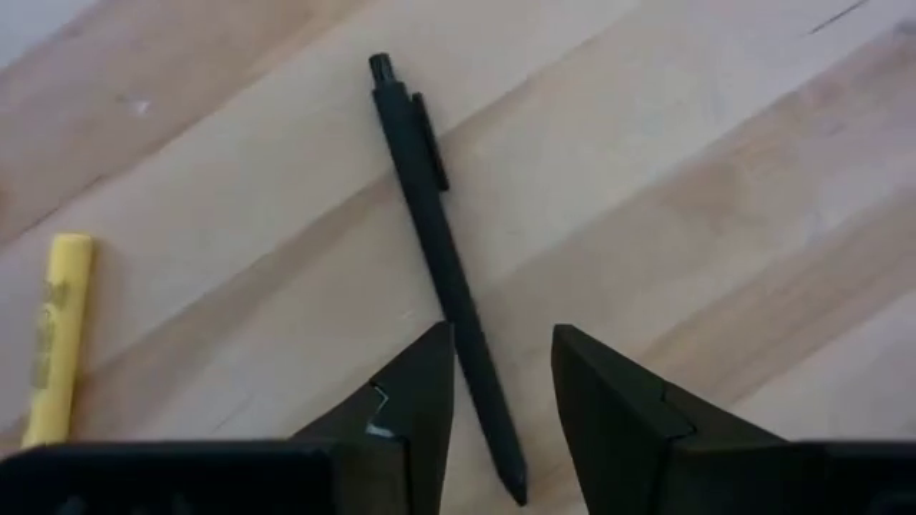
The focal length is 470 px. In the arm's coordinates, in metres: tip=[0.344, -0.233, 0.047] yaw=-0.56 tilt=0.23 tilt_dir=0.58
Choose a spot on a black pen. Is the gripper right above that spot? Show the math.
Black pen: at (445, 258)
Going straight down, the gripper lands at: (478, 297)
Gap right in the image ~ -0.012 m
Gap up in the image ~ 0.015 m
Image right, in the arm's axes = (cos(yaw), sin(yaw)) = (cos(-0.56), sin(-0.56)) = (0.847, -0.531)
Image up, in the arm's axes = (-sin(yaw), cos(yaw)) = (0.531, 0.847)
Move = gap right * image right + gap up * image up = -0.012 * (0.847, -0.531) + 0.015 * (0.531, 0.847) = (-0.002, 0.019) m
Goal = tip + move = (0.344, -0.233) + (-0.002, 0.019) = (0.342, -0.214) m
Length of the move = sqrt((-0.002)**2 + 0.019**2) = 0.019 m
Lined up (within 0.02 m)? 0.019 < 0.02, so yes
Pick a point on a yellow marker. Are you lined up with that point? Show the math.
Yellow marker: at (60, 336)
Going straight down, the gripper lands at: (478, 297)
Gap right in the image ~ -0.140 m
Gap up in the image ~ -0.011 m
Image right, in the arm's axes = (cos(yaw), sin(yaw)) = (cos(-0.56), sin(-0.56)) = (0.847, -0.531)
Image up, in the arm's axes = (-sin(yaw), cos(yaw)) = (0.531, 0.847)
Move = gap right * image right + gap up * image up = -0.140 * (0.847, -0.531) + (-0.011) * (0.531, 0.847) = (-0.124, 0.065) m
Goal = tip + move = (0.344, -0.233) + (-0.124, 0.065) = (0.220, -0.168) m
Length of the move = sqrt((-0.124)**2 + 0.065**2) = 0.140 m
Lined up (within 0.02 m)? 0.140 >= 0.02, so no
